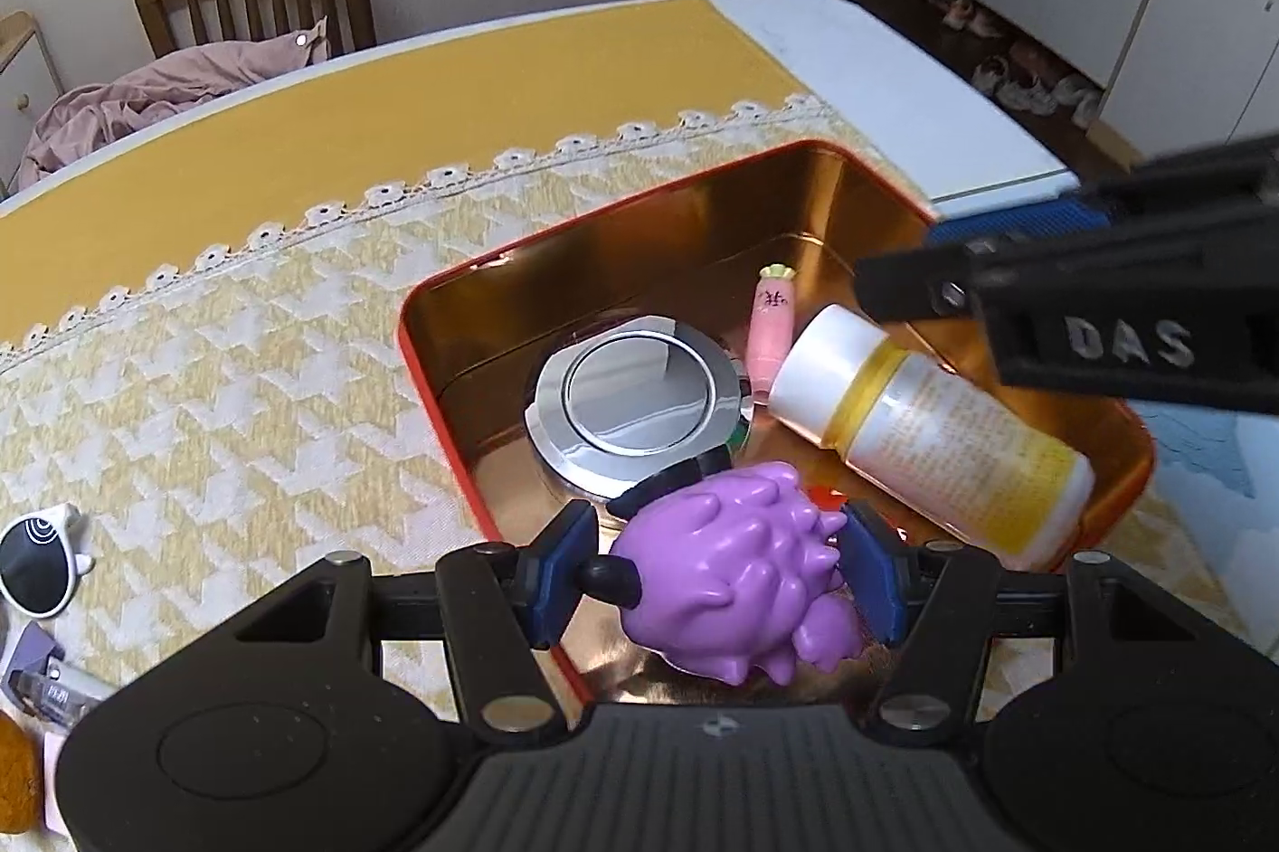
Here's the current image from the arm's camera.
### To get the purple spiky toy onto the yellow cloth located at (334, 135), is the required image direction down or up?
up

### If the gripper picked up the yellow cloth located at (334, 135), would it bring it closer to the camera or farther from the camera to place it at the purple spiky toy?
closer

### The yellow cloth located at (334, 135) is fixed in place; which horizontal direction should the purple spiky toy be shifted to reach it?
left

